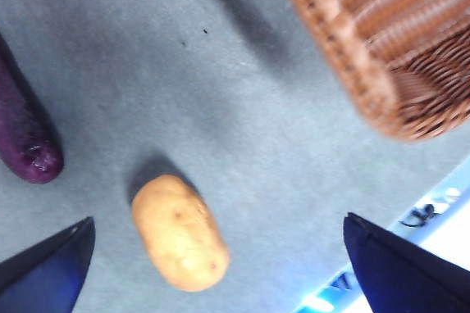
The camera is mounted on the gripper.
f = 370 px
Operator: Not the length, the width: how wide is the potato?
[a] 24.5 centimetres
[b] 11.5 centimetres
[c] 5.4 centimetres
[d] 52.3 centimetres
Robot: c
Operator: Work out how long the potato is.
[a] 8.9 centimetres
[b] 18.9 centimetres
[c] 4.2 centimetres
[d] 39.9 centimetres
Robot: a
